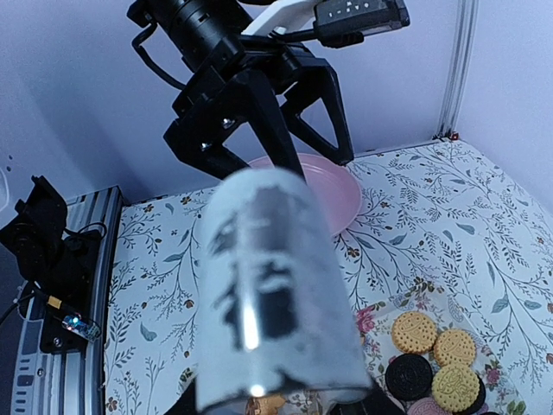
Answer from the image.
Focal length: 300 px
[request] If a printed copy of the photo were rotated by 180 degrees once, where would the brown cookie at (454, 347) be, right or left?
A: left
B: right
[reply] A
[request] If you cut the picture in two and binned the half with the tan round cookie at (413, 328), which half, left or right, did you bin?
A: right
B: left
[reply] A
